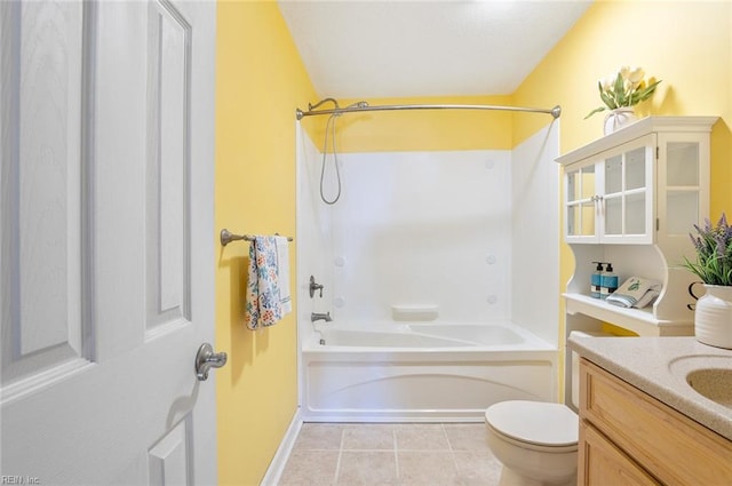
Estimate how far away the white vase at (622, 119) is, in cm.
140.3
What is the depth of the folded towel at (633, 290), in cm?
135.5
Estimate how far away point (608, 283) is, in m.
1.503
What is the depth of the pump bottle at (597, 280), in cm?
156.7
